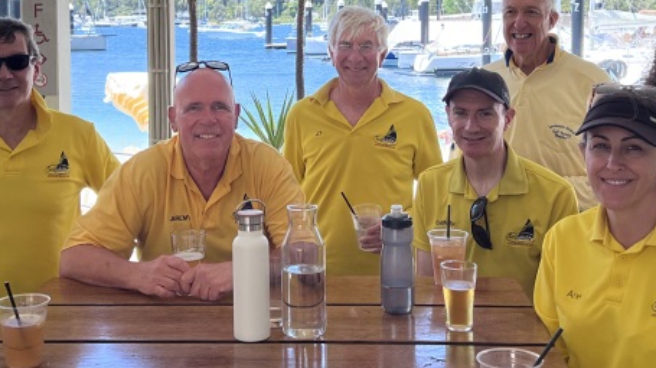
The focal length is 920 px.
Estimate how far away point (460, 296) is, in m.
2.260
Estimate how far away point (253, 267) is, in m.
2.217
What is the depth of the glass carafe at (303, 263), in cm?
228.5
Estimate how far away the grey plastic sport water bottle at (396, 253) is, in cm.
240.4
